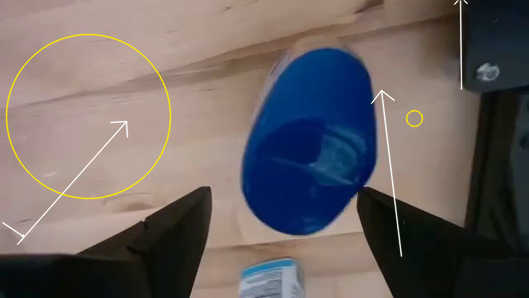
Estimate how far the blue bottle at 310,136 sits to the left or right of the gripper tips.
Right by 4 millimetres.
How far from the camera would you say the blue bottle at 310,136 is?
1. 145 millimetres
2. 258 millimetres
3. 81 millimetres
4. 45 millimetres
3.
